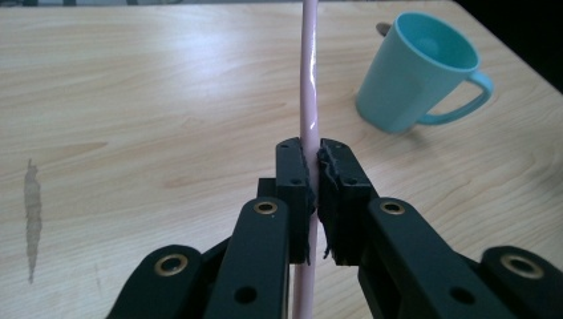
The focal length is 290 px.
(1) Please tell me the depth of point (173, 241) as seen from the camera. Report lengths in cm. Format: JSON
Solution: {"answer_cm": 20.8}
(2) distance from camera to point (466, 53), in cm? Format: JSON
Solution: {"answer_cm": 28.9}
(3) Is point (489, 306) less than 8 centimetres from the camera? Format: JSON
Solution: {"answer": true}
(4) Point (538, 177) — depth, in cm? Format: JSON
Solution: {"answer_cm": 36.0}
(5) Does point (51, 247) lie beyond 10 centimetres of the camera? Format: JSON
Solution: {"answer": true}
